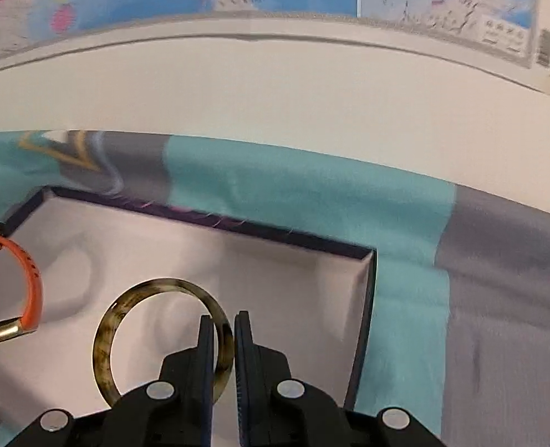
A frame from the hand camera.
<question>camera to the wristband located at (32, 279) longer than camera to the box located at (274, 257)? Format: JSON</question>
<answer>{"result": false}</answer>
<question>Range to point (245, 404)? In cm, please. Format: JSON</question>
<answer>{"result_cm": 7.4}</answer>
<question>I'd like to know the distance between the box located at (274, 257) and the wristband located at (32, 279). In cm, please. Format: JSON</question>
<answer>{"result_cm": 15.6}</answer>
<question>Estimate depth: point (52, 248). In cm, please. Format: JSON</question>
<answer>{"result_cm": 24.5}</answer>
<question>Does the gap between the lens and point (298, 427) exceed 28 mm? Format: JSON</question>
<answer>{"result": true}</answer>
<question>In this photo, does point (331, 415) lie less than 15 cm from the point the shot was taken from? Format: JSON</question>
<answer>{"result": true}</answer>
